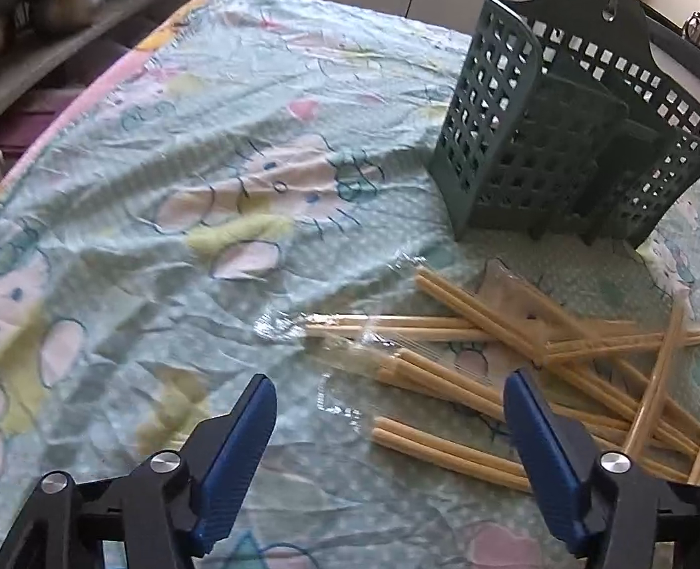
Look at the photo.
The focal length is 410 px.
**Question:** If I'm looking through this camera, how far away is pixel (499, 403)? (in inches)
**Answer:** Roughly 6.1 inches.

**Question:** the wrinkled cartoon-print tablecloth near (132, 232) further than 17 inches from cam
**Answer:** No.

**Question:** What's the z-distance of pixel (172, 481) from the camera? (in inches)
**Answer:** Roughly 2.8 inches.

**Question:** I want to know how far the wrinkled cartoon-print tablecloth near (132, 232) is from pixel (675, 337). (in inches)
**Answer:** Roughly 12.2 inches.

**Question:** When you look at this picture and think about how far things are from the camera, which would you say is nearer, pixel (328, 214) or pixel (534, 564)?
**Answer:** Pixel (534, 564).

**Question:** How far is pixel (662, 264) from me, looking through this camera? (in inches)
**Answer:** Roughly 10.1 inches.

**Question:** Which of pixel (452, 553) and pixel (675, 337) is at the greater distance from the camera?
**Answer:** Pixel (675, 337).

